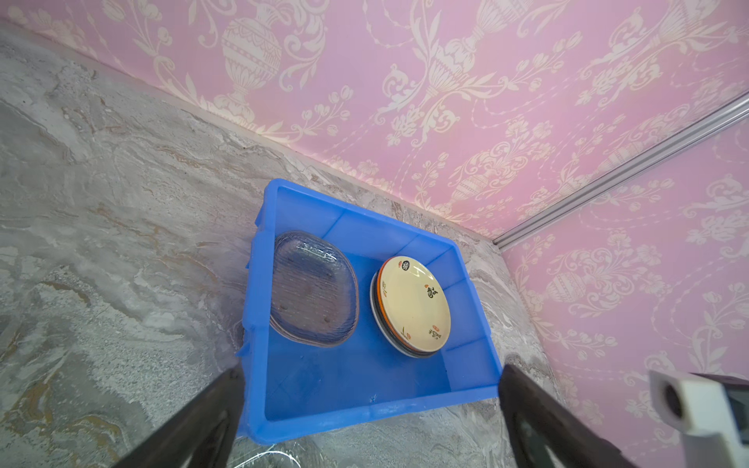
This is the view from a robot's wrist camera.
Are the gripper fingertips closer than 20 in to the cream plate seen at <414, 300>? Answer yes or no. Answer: yes
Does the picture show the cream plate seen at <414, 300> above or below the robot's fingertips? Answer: above
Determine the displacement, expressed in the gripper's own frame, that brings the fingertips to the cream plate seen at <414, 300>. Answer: right by 2.9 in, then down by 8.6 in, then forward by 11.4 in
